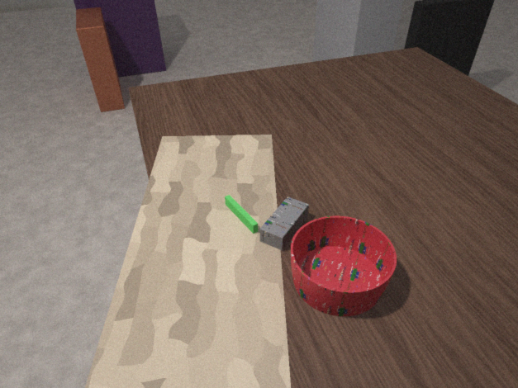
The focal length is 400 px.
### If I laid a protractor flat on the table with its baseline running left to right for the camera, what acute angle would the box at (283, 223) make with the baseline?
59 deg

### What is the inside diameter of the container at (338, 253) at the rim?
13 cm

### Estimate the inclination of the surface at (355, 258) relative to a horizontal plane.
0 deg

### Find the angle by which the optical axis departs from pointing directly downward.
51 deg

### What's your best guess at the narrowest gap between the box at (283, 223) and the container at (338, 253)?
3 cm

